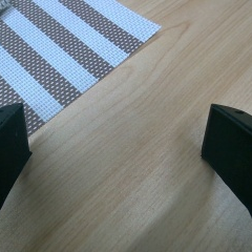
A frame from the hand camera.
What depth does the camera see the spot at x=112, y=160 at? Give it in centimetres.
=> 10.0 centimetres
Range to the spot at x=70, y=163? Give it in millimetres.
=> 97 millimetres
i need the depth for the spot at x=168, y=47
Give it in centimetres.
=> 13.0 centimetres
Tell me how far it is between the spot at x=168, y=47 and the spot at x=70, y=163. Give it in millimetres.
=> 83 millimetres
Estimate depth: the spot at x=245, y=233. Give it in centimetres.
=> 9.5 centimetres
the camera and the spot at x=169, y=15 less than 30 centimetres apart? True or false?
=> True
